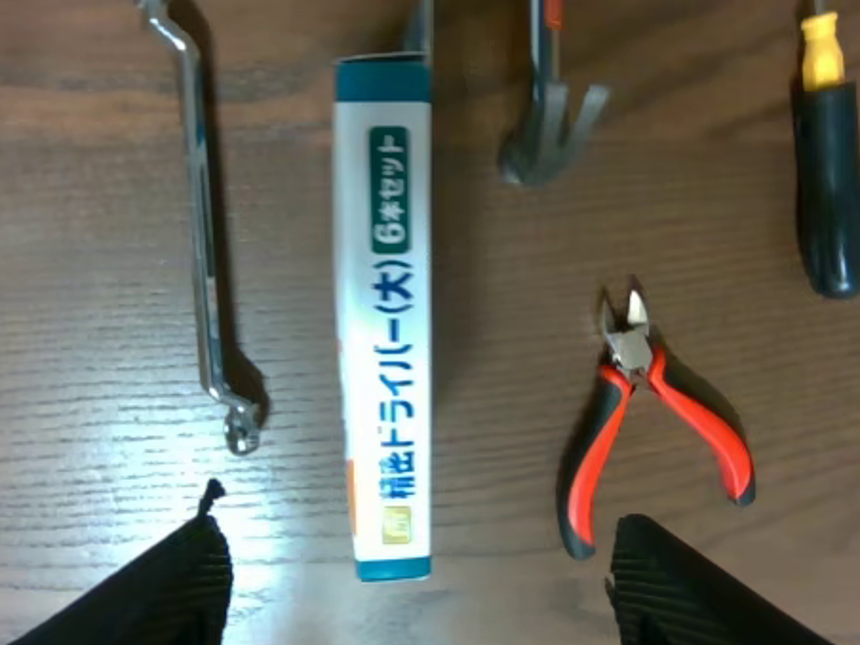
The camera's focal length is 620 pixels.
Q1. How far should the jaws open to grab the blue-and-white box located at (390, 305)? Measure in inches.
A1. 0.9 inches.

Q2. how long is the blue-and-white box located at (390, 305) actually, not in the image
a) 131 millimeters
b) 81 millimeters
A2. a) 131 millimeters

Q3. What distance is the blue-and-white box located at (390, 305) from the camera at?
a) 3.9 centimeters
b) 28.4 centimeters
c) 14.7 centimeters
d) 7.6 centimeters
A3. c) 14.7 centimeters

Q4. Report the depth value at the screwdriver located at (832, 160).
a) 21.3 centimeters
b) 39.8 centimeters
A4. a) 21.3 centimeters

